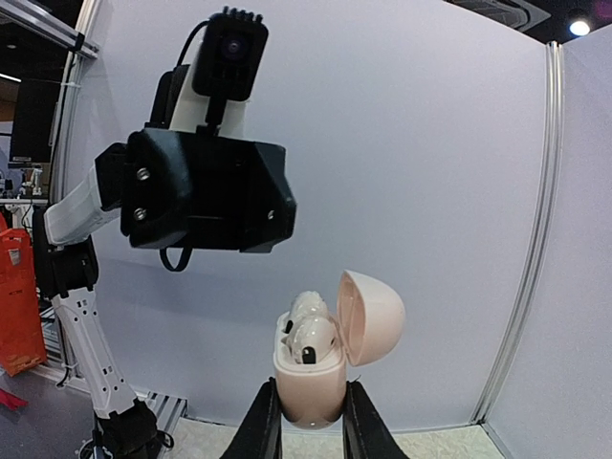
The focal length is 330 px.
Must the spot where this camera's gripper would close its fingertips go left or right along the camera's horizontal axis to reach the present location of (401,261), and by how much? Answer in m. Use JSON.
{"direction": "right", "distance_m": 0.177}

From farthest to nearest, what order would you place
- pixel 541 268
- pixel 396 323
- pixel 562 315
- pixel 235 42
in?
pixel 541 268 → pixel 562 315 → pixel 235 42 → pixel 396 323

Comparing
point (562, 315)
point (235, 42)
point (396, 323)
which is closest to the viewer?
point (396, 323)

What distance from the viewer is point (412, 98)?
0.555m

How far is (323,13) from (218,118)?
477mm

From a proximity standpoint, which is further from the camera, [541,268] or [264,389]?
[541,268]

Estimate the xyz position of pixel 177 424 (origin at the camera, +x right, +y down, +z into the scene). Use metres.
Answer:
(-0.267, 0.402, 0.551)

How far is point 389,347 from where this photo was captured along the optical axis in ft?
0.269

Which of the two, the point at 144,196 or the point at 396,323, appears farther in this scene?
the point at 144,196

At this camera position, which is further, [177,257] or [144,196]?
[177,257]

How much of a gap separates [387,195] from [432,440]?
54.8cm

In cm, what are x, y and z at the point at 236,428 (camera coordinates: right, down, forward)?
(-14.7, 41.7, 58.0)

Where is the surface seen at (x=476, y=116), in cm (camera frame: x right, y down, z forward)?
(33.8, -22.4, 56.7)

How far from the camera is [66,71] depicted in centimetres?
47.7

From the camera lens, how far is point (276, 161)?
0.172 metres

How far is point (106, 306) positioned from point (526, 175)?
942mm

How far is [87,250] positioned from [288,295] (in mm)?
360

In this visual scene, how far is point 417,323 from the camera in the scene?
0.625 metres

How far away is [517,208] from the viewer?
60.3 centimetres

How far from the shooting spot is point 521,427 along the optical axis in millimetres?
523

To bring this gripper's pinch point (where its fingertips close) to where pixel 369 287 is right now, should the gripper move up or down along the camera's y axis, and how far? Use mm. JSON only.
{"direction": "up", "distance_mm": 37}

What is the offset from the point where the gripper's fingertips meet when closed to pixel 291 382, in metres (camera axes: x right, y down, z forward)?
(-0.005, -0.013, -0.016)

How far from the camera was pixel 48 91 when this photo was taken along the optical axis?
581 mm

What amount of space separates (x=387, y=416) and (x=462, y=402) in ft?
0.656

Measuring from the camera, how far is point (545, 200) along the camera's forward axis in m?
0.585

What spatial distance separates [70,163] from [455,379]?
3.181ft

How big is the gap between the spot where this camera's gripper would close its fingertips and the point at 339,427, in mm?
657
